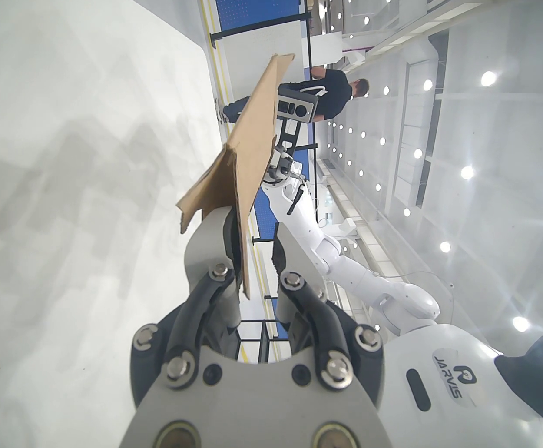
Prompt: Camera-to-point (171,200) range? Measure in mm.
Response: 337 mm or so.

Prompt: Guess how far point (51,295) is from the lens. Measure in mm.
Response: It's roughly 145 mm from the lens.

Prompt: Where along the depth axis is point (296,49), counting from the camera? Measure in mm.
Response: Point (296,49) sits about 2480 mm away.

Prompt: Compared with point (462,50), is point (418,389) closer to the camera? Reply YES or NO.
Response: YES.

